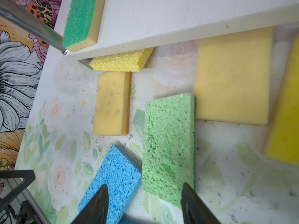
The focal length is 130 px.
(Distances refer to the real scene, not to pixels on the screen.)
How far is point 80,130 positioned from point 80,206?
0.143 metres

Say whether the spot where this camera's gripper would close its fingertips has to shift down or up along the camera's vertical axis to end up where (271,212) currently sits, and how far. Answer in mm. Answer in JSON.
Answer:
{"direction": "down", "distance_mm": 33}

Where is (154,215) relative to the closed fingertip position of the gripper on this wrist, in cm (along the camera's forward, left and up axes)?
(7.4, -1.1, -7.7)

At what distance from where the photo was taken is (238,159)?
0.138 metres

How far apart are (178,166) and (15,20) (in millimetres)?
299

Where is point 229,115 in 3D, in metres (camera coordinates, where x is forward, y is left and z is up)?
(0.133, -0.083, -0.004)

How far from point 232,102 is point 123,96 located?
0.151m

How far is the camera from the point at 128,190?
0.554 feet

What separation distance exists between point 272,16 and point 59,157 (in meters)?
0.415

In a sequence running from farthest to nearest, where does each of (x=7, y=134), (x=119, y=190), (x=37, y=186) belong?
(x=7, y=134)
(x=37, y=186)
(x=119, y=190)

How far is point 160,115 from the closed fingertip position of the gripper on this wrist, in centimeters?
8.9

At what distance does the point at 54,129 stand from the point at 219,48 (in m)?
0.409

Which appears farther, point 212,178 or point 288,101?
point 212,178

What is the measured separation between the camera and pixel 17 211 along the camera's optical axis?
0.339 m

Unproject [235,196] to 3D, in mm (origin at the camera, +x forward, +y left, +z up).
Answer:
(132, -91, -84)

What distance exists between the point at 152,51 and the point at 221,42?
11.0 centimetres

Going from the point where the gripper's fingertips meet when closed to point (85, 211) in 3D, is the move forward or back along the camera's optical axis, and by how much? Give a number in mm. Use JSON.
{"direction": "back", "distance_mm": 29}

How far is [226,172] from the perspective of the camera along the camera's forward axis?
0.459 feet

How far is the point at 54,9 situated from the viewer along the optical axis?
1.712ft

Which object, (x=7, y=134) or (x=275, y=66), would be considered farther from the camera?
(x=7, y=134)

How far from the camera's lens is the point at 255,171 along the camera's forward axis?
13.0 centimetres

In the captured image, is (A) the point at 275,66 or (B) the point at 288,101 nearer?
(B) the point at 288,101

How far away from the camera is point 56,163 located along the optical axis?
304mm

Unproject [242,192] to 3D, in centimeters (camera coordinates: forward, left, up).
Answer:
(13.0, -9.7, -7.9)

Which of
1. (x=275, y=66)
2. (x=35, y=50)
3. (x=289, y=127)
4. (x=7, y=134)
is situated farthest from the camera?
(x=35, y=50)

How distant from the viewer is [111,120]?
0.210 meters

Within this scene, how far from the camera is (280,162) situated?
0.406ft
